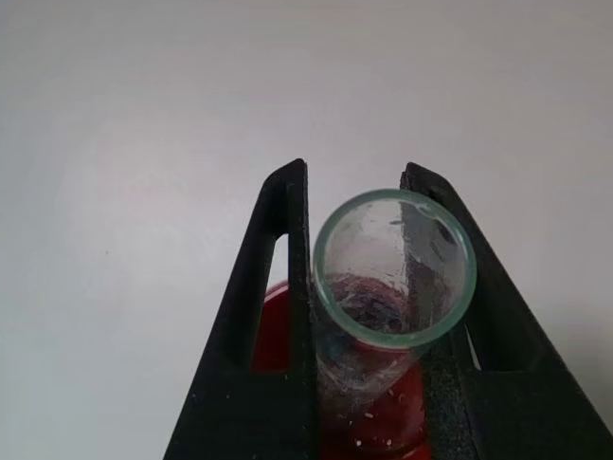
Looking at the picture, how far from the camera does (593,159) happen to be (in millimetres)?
275

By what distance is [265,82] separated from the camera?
32.3 centimetres

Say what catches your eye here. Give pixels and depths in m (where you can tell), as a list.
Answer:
- cup (381, 436): 0.270 m
- tube (392, 266)

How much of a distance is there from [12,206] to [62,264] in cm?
4.9

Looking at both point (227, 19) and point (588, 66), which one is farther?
point (227, 19)

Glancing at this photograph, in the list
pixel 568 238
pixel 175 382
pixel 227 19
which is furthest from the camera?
pixel 227 19

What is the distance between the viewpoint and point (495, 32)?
29.5 centimetres

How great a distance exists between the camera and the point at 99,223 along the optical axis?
1.095 ft

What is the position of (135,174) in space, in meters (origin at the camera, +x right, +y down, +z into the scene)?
(-0.094, -0.031, 0.333)

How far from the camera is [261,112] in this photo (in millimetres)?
320

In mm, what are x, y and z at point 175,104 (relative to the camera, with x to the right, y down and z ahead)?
(-72, -69, 334)

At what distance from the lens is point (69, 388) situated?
1.055ft

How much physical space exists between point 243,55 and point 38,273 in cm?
16.5

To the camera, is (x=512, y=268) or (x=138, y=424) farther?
(x=138, y=424)

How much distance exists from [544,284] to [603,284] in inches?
0.97

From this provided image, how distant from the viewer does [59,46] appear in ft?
1.18

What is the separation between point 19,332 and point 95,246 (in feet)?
0.21

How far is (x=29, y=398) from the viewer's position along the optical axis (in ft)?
1.07
